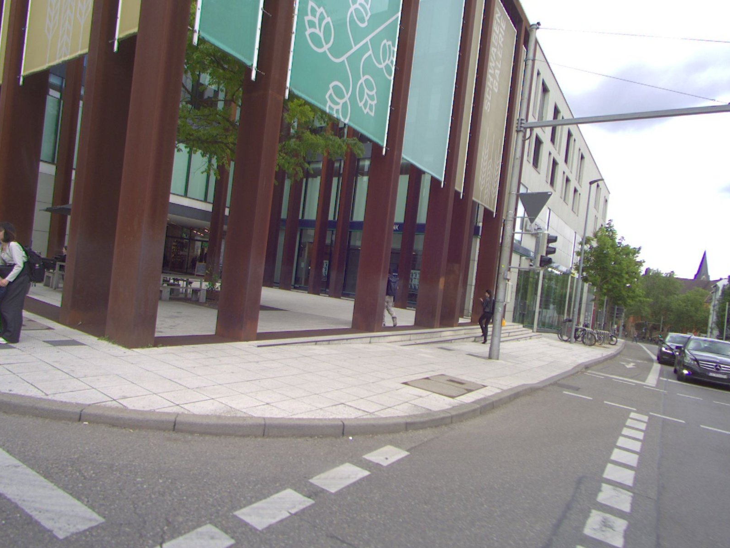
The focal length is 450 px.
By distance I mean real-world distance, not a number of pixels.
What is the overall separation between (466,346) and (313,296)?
43.0ft

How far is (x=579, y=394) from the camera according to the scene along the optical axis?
8.52m

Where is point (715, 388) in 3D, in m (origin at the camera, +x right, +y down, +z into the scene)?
(10.42, 3.28, 13.30)

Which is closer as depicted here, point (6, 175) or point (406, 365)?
point (406, 365)

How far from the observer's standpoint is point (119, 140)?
7940mm

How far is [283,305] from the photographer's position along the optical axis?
17339 mm

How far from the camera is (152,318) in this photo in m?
6.57

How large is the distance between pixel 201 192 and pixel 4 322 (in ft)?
73.4

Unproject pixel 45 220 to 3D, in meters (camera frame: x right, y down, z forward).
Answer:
(-14.32, -2.29, 20.22)

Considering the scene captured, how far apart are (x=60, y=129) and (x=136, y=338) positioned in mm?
17468

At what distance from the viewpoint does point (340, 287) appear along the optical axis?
2598 cm

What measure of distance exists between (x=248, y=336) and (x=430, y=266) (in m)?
8.12

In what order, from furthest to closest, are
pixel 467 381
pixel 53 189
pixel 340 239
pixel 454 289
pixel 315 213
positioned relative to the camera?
pixel 315 213, pixel 340 239, pixel 53 189, pixel 454 289, pixel 467 381

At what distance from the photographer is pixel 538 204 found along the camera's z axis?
11.0 metres

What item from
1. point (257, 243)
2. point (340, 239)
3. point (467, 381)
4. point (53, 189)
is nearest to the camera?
point (467, 381)

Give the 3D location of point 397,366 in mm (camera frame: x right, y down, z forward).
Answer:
(574, 1577, 7933)

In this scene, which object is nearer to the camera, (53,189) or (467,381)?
(467,381)

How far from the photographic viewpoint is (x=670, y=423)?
7.20 metres

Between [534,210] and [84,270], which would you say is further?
[534,210]

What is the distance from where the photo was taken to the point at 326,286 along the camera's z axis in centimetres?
2825

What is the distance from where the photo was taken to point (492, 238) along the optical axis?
1911 centimetres

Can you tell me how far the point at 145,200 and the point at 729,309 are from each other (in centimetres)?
9163

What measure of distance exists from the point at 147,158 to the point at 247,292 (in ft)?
8.79
